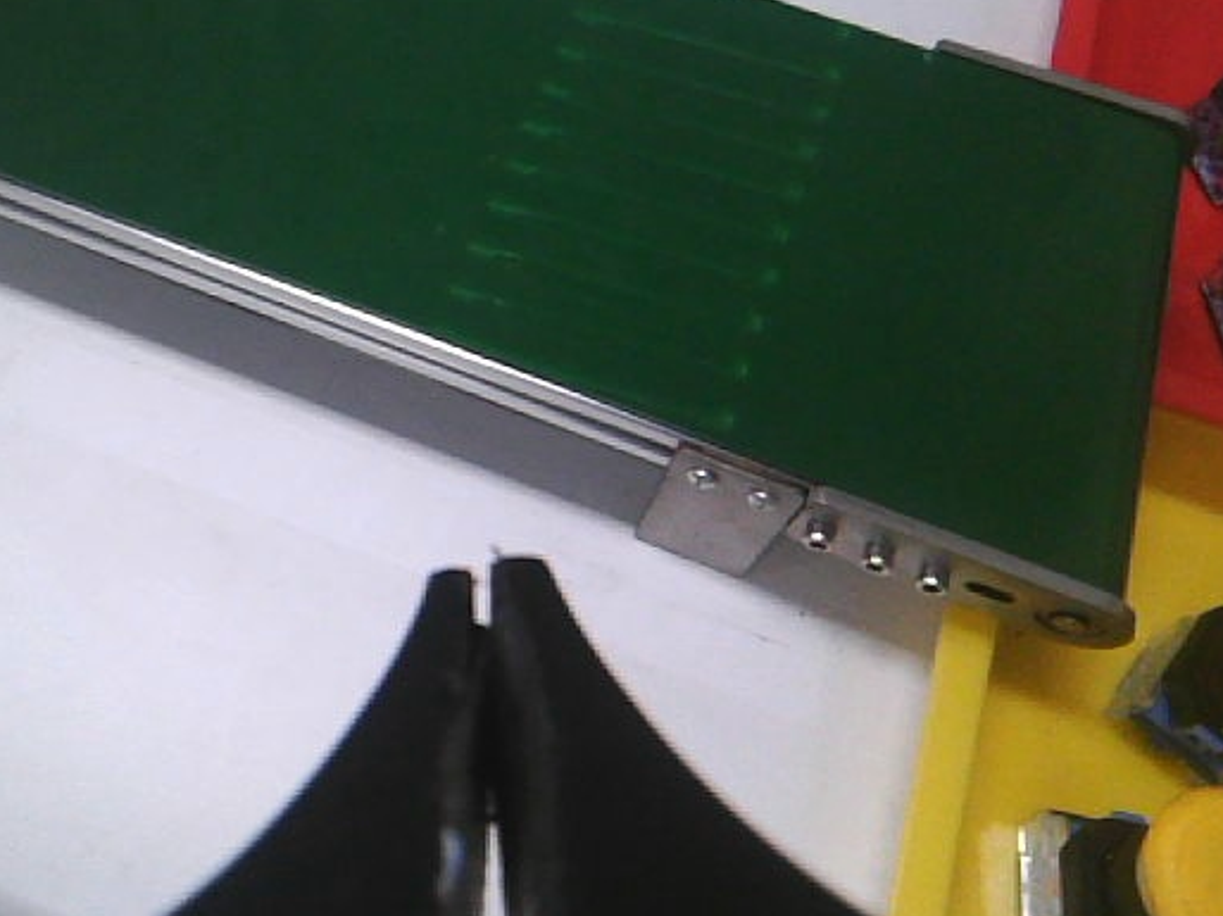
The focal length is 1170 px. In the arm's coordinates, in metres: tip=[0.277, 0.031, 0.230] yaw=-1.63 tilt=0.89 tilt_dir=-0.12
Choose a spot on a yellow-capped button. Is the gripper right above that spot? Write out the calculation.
Yellow-capped button: at (1190, 850)
Spot straight below the gripper: (444, 885)
Offset right in the picture ≈ 0.153 m
Offset up in the picture ≈ -0.001 m
Picture right, in the arm's axes = (cos(yaw), sin(yaw)) = (cos(-1.63), sin(-1.63)) = (-0.059, -0.998)
Picture up, in the arm's axes = (-sin(yaw), cos(yaw)) = (0.998, -0.059)
Move = offset right * picture right + offset up * picture up = 0.153 * (-0.059, -0.998) + (-0.001) * (0.998, -0.059) = (-0.010, -0.153) m
New position = tip + move = (0.277, 0.031) + (-0.010, -0.153) = (0.267, -0.122) m
Length of the move = sqrt((-0.010)^2 + (-0.153)^2) = 0.153 m
Lined up (within 0.02 m)? 0.153 >= 0.02, so no
